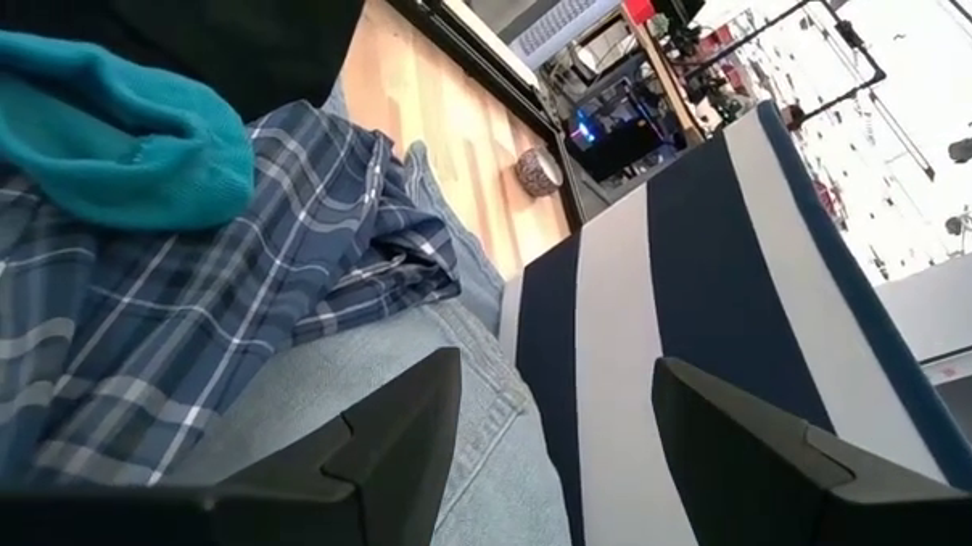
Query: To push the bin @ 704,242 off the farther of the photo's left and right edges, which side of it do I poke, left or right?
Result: right
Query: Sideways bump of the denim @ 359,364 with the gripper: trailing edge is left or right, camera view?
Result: right
